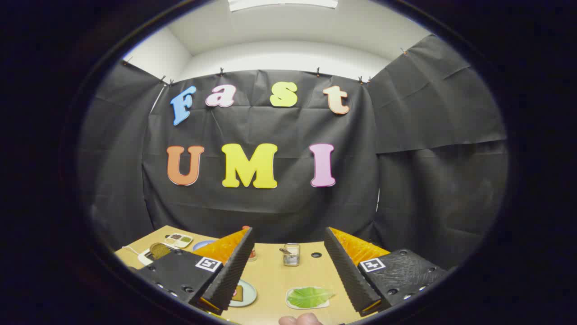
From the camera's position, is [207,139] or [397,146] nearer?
[397,146]

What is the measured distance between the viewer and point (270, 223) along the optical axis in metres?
0.867

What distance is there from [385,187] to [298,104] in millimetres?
878

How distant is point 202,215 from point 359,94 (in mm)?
1557

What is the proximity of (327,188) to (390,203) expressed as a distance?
1.473ft

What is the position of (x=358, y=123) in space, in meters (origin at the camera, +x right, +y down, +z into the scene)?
(0.472, -0.338, 0.929)

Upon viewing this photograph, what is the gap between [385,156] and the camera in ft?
2.705

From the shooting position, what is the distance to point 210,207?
0.821 metres

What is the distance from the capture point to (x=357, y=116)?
0.924 metres

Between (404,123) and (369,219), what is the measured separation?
30.65 inches

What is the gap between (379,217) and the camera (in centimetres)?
81.1

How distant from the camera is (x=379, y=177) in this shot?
878mm

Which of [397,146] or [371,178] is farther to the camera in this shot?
[371,178]

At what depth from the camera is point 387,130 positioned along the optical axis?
790mm

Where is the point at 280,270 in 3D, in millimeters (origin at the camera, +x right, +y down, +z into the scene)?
(-54, 541, 476)

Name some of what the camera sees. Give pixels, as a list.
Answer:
- seemingly white tray [293, 304]

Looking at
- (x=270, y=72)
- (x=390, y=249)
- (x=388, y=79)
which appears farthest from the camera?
(x=270, y=72)

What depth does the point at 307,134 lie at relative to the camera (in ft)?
3.055
